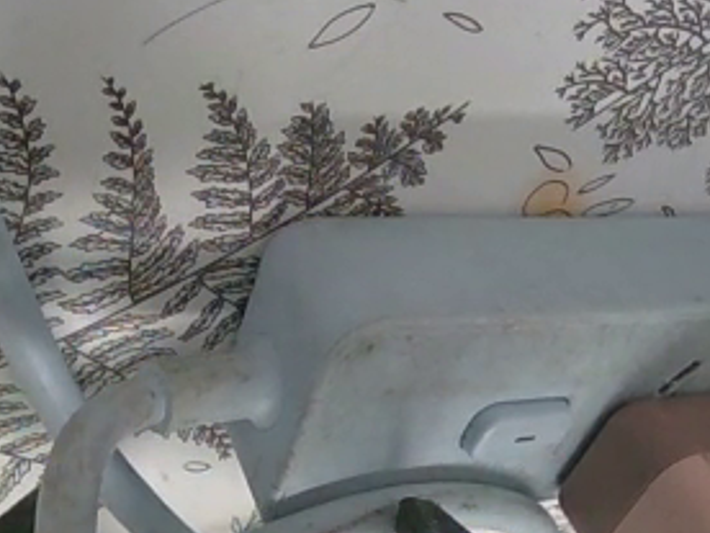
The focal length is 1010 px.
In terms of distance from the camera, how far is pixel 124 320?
0.15 m

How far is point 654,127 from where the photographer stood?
0.563 feet

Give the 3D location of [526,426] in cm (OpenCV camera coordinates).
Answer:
(2.5, 2.4, 15.3)

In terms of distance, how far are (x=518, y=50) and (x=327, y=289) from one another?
4.4 cm

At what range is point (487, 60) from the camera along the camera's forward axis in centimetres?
14.7

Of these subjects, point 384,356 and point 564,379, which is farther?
point 564,379

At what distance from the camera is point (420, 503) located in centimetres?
14.4

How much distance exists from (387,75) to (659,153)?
0.06 metres

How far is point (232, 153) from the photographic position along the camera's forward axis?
0.14 metres

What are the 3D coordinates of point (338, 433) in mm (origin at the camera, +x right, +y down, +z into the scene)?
(-2, 23, 137)

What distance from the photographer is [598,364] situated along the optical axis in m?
0.15

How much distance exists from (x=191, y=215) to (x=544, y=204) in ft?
0.20

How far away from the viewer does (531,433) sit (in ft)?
0.51

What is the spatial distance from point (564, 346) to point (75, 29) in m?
0.08

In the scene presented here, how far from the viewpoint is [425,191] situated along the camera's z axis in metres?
0.16

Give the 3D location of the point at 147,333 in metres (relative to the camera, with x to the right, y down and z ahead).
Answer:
(-0.031, 0.010, 0.149)

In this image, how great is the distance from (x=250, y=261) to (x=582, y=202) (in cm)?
5.9

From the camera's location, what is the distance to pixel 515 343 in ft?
0.46
